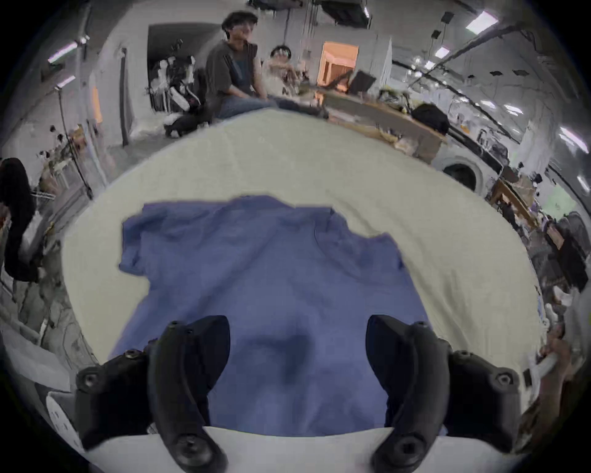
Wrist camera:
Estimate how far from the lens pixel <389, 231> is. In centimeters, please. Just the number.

28.0

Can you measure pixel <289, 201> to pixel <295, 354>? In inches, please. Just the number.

8.9

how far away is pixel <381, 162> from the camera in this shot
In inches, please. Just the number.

19.8

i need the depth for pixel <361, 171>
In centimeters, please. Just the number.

41.5

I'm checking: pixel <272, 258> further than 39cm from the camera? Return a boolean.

false

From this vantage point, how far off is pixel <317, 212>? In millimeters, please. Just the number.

263

